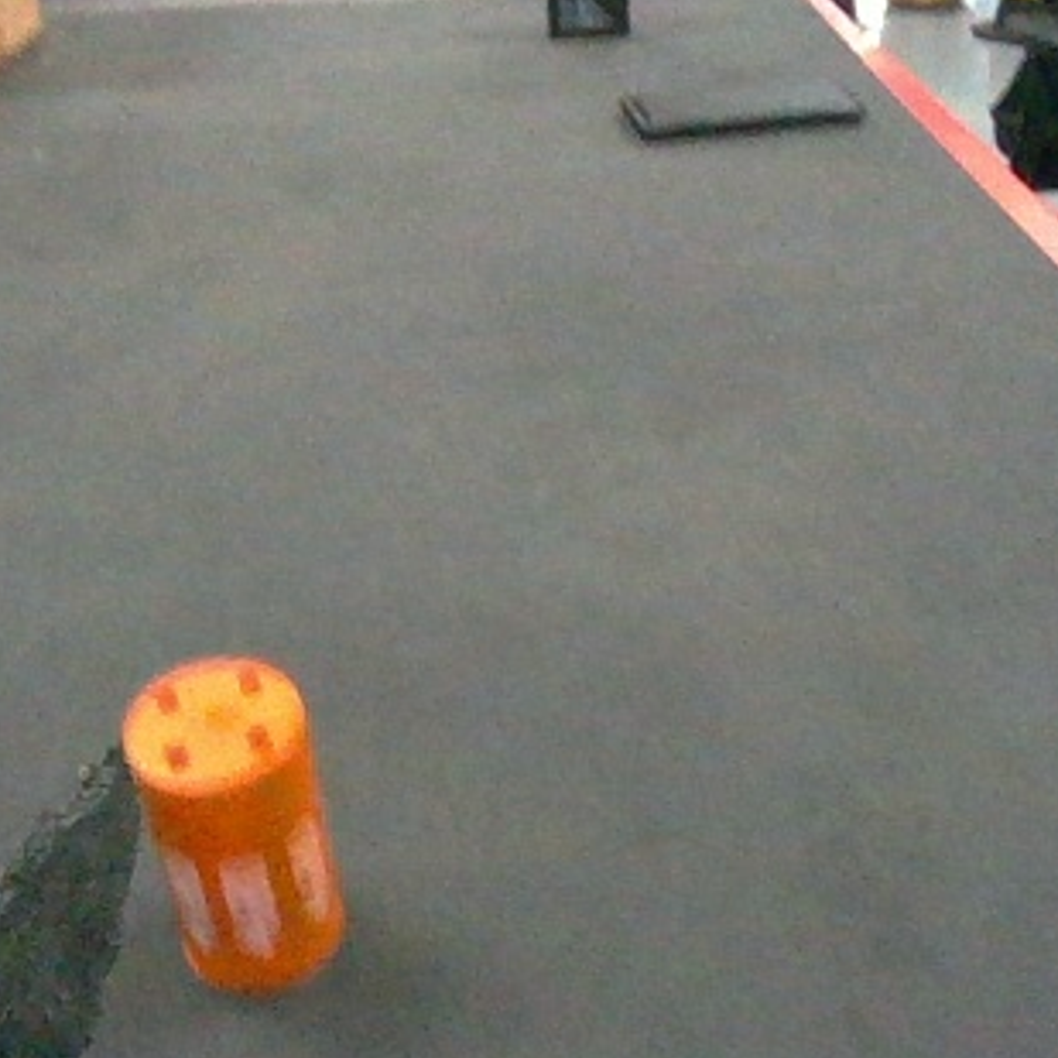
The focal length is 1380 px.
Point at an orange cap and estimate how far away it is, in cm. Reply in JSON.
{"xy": [237, 830], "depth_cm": 33.4}
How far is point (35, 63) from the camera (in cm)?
121.4
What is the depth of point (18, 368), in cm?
70.4
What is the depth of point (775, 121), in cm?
98.3
